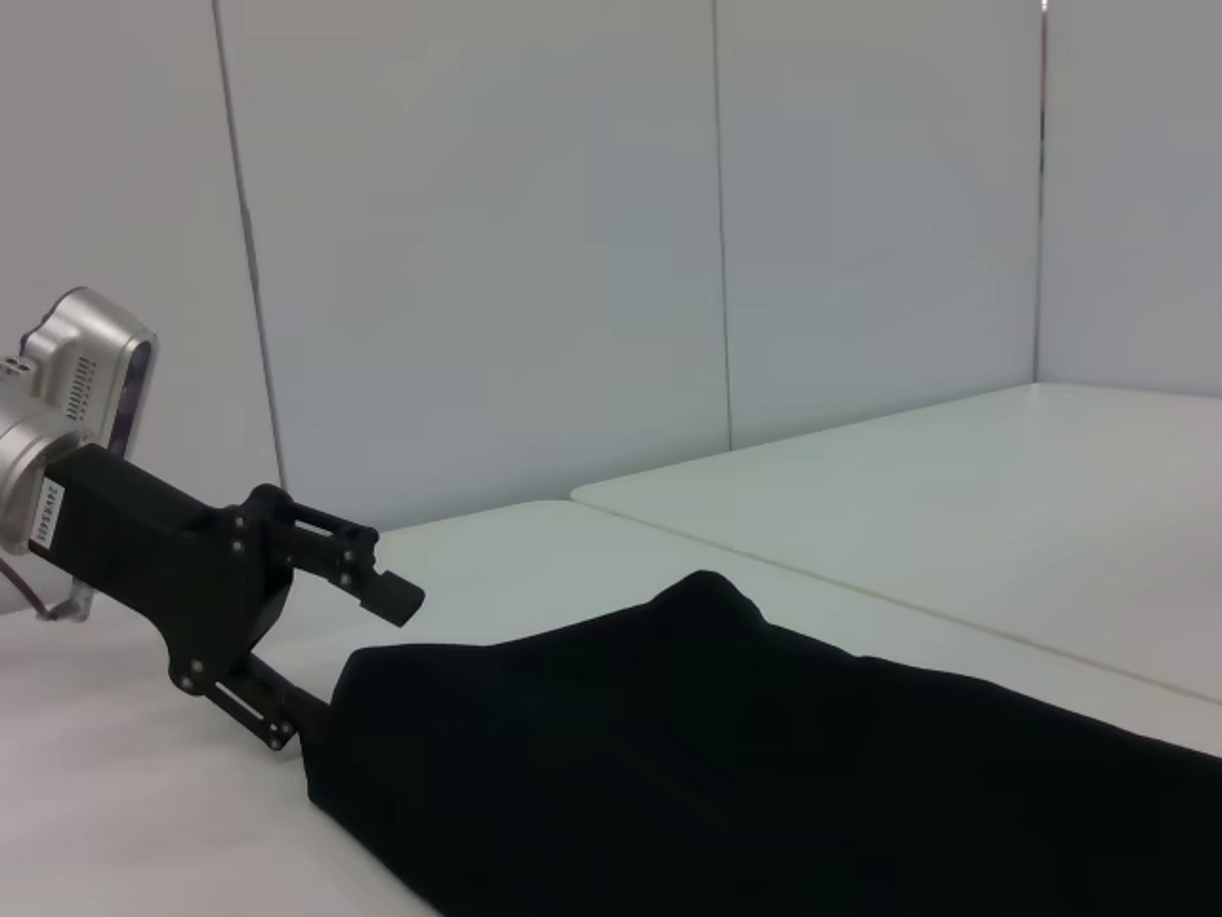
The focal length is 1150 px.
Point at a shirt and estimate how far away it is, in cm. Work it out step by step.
Location: (764, 767)
Edges: (308, 744), (1171, 744)
Size in pixels = 1171 - 308 = 863 px
Physical size: about 32.6 cm
Depth = focal length * physical size / size in pixels = 1150 * 32.6 / 863 = 43.4 cm
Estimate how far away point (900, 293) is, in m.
1.088
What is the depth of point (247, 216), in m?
0.752
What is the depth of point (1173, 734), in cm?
44.3
